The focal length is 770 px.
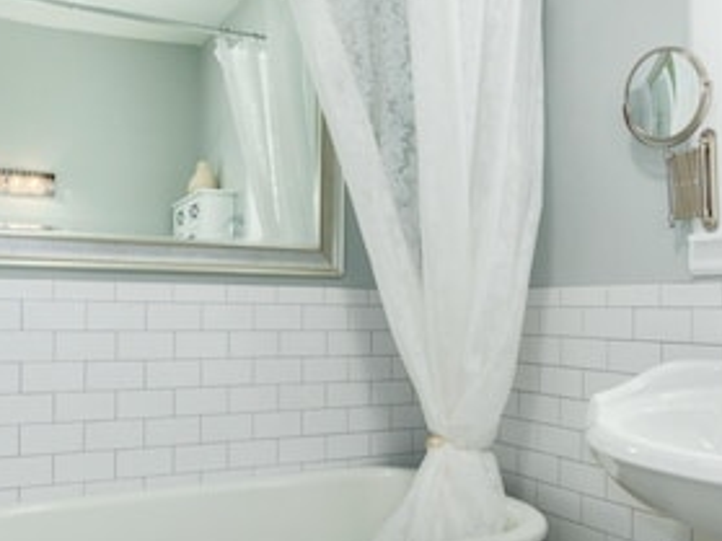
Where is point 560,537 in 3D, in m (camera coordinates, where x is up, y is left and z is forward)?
(-0.73, -0.54, 2.08)

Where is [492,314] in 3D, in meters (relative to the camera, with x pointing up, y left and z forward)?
(-0.11, -0.33, 1.93)

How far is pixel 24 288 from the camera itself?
1979mm

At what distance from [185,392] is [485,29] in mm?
1276

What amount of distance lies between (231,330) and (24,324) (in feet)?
1.87

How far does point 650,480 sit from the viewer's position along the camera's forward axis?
3.53ft

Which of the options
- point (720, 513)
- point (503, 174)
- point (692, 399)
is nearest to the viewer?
point (720, 513)

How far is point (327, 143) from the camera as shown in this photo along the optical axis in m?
2.46

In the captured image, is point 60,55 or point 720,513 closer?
point 720,513

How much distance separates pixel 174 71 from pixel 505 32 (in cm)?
95

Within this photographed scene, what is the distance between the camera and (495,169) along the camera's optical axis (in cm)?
193

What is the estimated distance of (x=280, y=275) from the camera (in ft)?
7.67

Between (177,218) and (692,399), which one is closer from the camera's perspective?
(692,399)

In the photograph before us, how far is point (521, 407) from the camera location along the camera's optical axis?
223 centimetres

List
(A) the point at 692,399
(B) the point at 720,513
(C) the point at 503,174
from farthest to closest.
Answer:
1. (C) the point at 503,174
2. (A) the point at 692,399
3. (B) the point at 720,513

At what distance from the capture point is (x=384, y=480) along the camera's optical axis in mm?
2304

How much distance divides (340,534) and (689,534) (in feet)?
3.17

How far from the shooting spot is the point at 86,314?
2.05m

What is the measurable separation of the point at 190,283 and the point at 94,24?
766 mm

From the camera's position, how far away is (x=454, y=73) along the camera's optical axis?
191 cm

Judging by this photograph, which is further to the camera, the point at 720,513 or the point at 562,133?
the point at 562,133

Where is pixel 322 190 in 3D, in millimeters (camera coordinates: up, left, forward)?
(251, 125, 2414)

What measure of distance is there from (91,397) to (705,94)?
5.53ft
